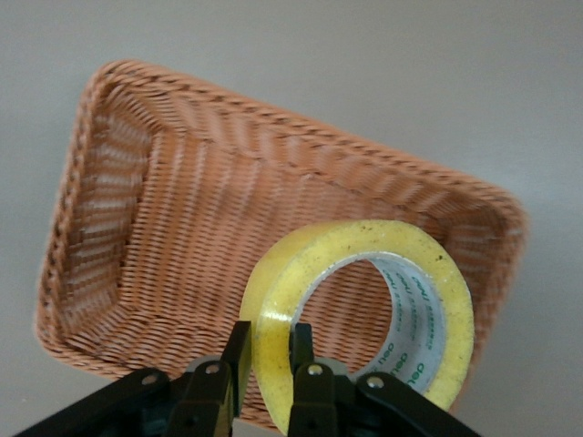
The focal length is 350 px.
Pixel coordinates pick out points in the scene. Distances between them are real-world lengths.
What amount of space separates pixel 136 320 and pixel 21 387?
0.148 metres

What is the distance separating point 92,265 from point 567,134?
17.10 inches

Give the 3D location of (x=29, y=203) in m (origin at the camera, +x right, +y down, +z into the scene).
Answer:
(-0.247, -0.018, 0.326)

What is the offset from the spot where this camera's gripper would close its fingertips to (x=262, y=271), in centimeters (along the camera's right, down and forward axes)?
(-0.5, -3.8, 0.7)

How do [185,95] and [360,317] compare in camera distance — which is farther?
[360,317]

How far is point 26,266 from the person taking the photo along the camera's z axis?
335 millimetres

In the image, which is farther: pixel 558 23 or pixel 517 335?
pixel 517 335

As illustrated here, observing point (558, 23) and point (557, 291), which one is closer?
point (558, 23)

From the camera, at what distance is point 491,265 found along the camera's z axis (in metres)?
0.275

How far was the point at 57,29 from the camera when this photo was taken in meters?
0.303

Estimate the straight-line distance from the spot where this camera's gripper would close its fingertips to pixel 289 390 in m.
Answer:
0.019

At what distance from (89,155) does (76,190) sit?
0.029 m

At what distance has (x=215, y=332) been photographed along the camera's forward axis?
340 mm

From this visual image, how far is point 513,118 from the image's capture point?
31.1 centimetres

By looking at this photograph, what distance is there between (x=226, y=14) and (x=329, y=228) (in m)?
0.241

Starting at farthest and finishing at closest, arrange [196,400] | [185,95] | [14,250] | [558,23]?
[14,250], [558,23], [185,95], [196,400]

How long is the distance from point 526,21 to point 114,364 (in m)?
0.451

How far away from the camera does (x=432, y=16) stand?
11.78 inches

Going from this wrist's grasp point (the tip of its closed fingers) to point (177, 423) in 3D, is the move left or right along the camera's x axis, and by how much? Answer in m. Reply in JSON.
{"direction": "left", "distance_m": 0.019}

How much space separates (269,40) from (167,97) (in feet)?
0.343

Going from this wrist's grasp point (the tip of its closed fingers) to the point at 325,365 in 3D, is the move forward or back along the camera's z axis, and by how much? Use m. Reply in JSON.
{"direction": "back", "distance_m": 0.043}

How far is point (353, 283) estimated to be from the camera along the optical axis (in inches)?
13.08

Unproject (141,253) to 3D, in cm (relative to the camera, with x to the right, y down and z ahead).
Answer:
(-14.3, 2.9, 32.9)

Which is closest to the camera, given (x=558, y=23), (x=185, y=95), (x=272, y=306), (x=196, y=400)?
(x=196, y=400)

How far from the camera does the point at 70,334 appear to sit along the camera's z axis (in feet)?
0.961

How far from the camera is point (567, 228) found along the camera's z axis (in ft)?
1.067

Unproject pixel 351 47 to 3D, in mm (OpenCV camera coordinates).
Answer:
(49, -151, 303)
